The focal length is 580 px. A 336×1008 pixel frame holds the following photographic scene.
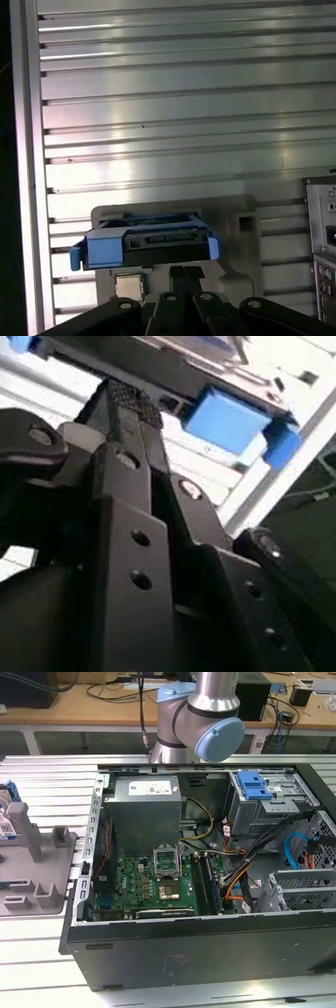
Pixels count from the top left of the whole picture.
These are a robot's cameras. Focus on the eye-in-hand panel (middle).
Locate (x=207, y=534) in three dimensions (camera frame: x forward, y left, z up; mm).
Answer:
(120, -8, -6)

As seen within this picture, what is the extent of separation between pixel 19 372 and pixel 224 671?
1.035ft

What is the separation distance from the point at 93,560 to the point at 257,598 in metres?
0.03

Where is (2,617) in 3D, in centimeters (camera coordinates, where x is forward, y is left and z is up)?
(7.7, 2.2, -1.5)

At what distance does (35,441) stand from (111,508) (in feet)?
0.07

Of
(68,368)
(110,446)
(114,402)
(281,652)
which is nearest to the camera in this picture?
(281,652)

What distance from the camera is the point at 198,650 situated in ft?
0.30

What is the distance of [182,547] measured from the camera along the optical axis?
11.6 cm

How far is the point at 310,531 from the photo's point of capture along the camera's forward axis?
156.9cm

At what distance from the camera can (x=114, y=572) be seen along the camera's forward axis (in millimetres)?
85

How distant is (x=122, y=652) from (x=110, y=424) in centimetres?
8.5

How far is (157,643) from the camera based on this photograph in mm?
78

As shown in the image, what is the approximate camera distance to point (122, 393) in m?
0.17

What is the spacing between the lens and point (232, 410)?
0.707 feet

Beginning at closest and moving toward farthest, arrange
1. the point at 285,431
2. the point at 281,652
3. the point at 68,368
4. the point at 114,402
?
the point at 281,652 → the point at 114,402 → the point at 285,431 → the point at 68,368

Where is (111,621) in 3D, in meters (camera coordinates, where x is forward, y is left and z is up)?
(0.076, 0.008, -0.015)

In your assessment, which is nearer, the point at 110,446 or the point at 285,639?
the point at 285,639

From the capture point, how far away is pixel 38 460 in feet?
0.35

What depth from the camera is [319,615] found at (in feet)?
0.38

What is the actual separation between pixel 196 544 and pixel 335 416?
321mm

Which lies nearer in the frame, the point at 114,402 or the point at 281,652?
the point at 281,652

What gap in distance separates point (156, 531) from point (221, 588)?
0.01 m
